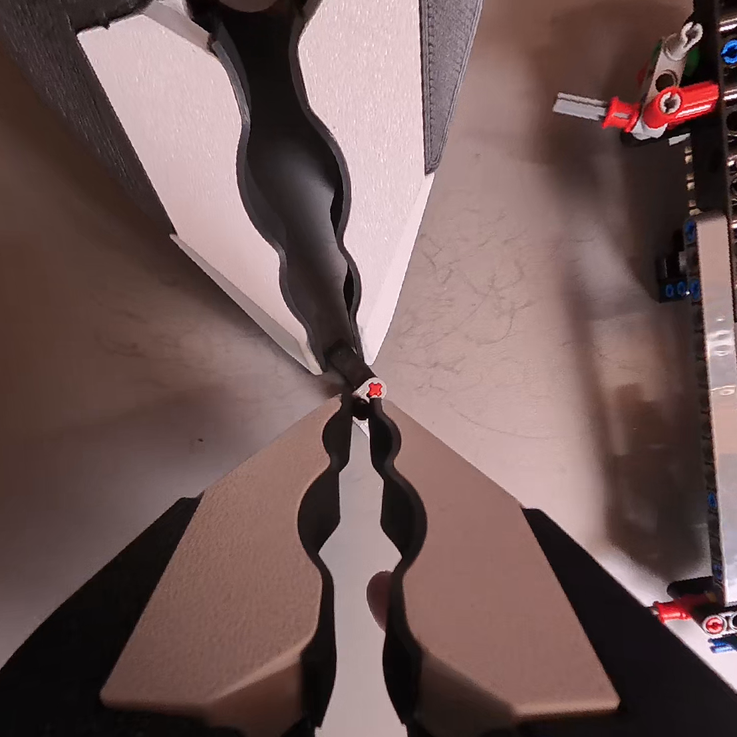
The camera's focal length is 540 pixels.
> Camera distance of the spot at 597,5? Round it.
The spot at 597,5 sits about 20 centimetres away.
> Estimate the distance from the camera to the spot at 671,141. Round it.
Approximately 18 centimetres.
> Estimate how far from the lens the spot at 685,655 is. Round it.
The camera is 6 centimetres from the spot at 685,655.
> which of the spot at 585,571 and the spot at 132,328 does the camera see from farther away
The spot at 132,328, by depth.
